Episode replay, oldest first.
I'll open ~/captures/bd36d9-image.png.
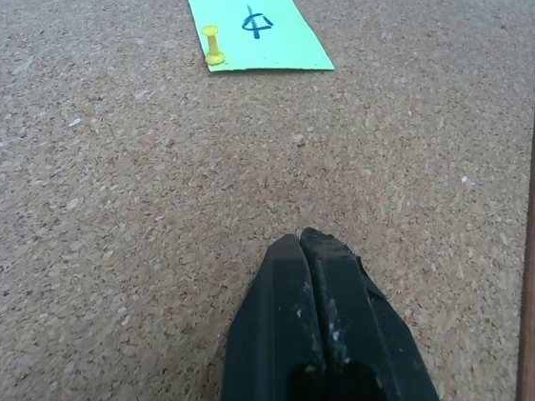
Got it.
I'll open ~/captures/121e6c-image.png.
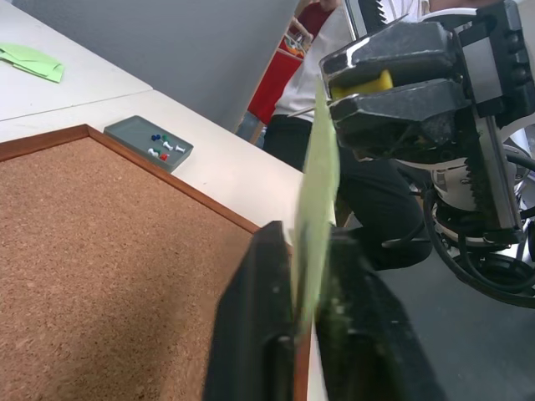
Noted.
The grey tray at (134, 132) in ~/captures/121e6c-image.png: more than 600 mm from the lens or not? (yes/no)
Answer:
No
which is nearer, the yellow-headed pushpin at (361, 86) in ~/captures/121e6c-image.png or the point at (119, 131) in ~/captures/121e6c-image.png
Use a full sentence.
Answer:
Of the two, the yellow-headed pushpin at (361, 86) in ~/captures/121e6c-image.png and the point at (119, 131) in ~/captures/121e6c-image.png, the one nearest the camera is the yellow-headed pushpin at (361, 86) in ~/captures/121e6c-image.png.
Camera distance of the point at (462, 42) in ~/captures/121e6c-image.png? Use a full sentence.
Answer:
The image puts the point at (462, 42) in ~/captures/121e6c-image.png at a depth of 120 mm.
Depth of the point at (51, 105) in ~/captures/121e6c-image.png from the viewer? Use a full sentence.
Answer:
From the lens, the point at (51, 105) in ~/captures/121e6c-image.png is about 380 mm away.
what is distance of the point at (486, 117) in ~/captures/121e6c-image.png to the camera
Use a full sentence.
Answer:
Along the camera's viewing axis, the point at (486, 117) in ~/captures/121e6c-image.png is 124 mm out.
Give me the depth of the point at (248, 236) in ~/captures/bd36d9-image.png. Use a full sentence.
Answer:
The camera sees the point at (248, 236) in ~/captures/bd36d9-image.png at a depth of 107 mm.
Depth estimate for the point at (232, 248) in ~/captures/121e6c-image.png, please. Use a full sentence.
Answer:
The range from the camera to the point at (232, 248) in ~/captures/121e6c-image.png is 307 mm.
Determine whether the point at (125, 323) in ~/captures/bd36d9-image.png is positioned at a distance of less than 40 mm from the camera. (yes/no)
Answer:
No
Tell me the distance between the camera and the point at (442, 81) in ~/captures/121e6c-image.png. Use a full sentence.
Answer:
The distance from the camera to the point at (442, 81) in ~/captures/121e6c-image.png is 99 mm.
